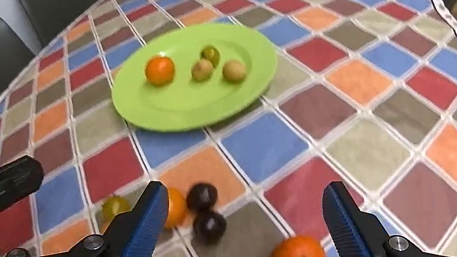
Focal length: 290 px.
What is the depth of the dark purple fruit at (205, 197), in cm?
24.3
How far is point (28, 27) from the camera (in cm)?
87.2
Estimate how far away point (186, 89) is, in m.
0.356
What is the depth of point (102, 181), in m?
0.272
